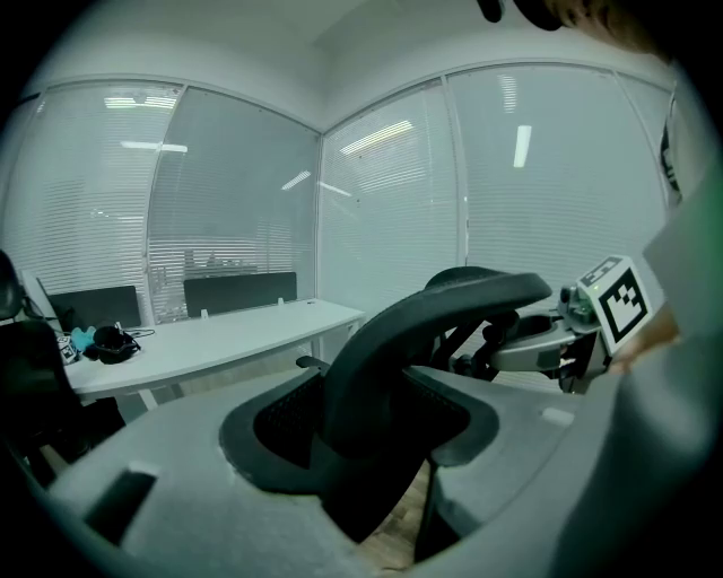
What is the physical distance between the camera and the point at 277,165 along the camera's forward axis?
113.9 centimetres

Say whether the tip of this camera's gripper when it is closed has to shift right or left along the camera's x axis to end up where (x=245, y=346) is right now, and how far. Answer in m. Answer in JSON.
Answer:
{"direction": "left", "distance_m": 0.533}

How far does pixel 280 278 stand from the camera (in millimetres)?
1284

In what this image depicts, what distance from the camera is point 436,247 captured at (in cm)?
89.1

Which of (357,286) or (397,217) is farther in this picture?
(357,286)

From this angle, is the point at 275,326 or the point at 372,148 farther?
the point at 372,148

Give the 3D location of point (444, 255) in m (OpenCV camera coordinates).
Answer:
(0.446, -0.168, 0.869)

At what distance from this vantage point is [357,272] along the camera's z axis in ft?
4.10

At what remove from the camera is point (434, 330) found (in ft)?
0.23

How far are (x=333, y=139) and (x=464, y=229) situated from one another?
4.826 ft

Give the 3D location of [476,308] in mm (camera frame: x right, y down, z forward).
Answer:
(47, 9, 63)

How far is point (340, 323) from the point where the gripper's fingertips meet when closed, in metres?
0.96

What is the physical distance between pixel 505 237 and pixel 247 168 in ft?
5.58

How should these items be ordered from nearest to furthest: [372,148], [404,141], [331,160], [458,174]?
[458,174] → [404,141] → [372,148] → [331,160]

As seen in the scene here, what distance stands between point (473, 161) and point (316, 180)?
52.40 inches

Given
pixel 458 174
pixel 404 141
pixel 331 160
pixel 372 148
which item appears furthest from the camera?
pixel 331 160

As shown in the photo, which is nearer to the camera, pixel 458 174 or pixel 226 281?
pixel 458 174

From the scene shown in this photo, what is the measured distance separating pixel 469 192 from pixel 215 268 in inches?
62.78

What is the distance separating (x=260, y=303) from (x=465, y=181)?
1.55 metres

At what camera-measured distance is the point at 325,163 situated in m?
1.39

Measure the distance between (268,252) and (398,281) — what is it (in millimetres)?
990

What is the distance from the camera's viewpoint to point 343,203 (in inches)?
50.61

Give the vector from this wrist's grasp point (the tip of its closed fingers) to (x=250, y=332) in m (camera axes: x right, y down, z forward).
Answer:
(-0.598, 0.189, 0.676)

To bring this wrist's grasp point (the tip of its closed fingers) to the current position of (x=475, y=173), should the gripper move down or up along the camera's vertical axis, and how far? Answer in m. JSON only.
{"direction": "up", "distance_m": 0.660}

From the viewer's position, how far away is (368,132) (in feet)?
3.55

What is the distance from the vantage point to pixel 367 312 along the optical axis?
121.5 centimetres

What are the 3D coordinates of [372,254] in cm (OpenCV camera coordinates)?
(6.6, -22.0, 115.7)
